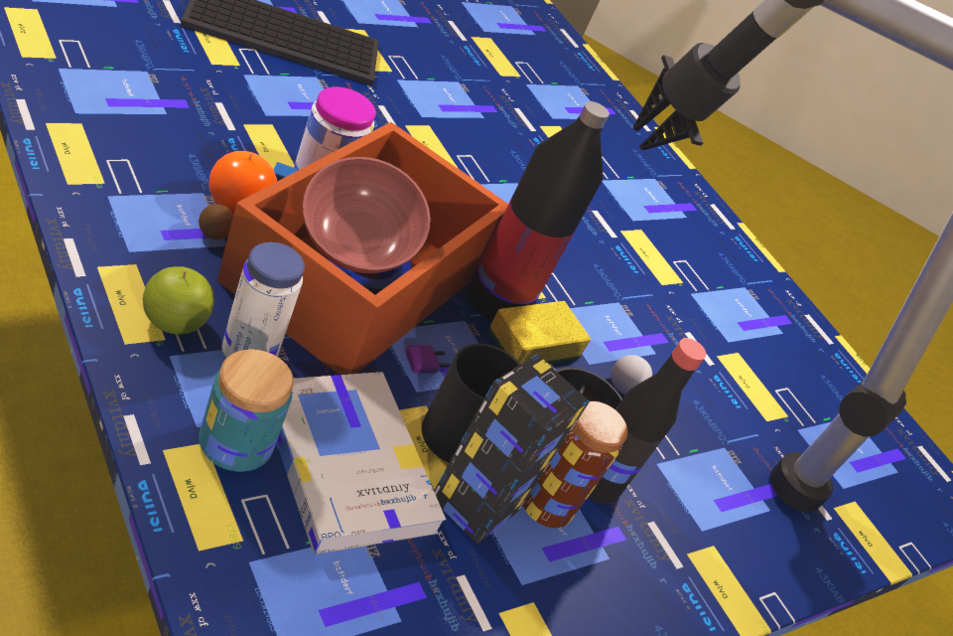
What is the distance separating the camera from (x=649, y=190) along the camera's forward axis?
171.7 cm

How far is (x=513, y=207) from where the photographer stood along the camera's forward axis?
1.251m

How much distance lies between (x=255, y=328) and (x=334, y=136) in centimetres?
34.4

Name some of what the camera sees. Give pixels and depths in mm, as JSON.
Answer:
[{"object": "jar", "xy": [246, 409], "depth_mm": 972}, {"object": "bowl", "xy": [365, 215], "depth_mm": 1224}]

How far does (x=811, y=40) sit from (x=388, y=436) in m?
2.855

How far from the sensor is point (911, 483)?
1.410m

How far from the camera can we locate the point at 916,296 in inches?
43.83

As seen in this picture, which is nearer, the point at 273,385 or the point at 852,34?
the point at 273,385

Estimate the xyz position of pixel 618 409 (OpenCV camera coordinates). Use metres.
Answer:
(0.154, 0.099, 1.120)

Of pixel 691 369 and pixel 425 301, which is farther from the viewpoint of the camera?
pixel 425 301

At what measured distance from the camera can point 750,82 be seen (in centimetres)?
361.8

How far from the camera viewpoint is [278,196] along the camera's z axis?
1184 millimetres

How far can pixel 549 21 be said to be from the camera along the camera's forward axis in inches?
80.41

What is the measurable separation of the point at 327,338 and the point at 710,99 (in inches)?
20.41

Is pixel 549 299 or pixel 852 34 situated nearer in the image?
pixel 549 299

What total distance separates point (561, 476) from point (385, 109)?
757 mm

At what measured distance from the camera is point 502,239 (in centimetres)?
127.5

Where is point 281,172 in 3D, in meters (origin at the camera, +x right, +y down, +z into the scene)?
(-0.257, -0.191, 1.363)
